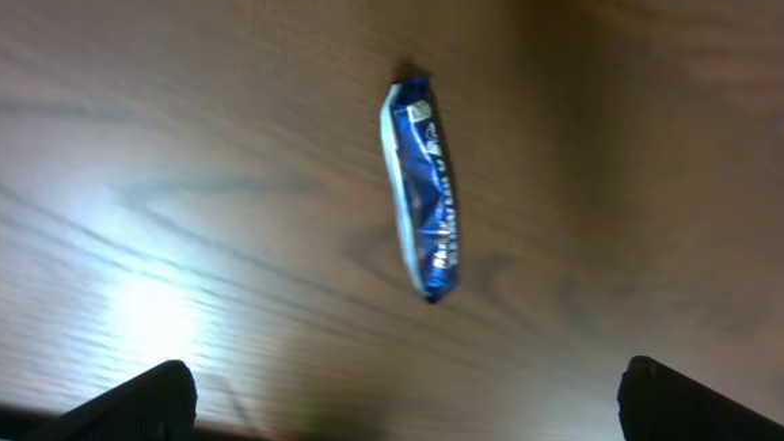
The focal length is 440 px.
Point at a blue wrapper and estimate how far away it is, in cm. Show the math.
Pixel: (417, 162)
Edge pixels: (402, 80), (442, 296)
Apparent span = √((442 - 402)² + (296 - 80)²) = 220 px
True span ≈ 14.3 cm
Depth = focal length × true span / apparent span = 440 × 14.3 / 220 = 28.6 cm
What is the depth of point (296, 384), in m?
0.321
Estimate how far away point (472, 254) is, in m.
0.328
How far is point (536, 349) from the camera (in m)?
0.366
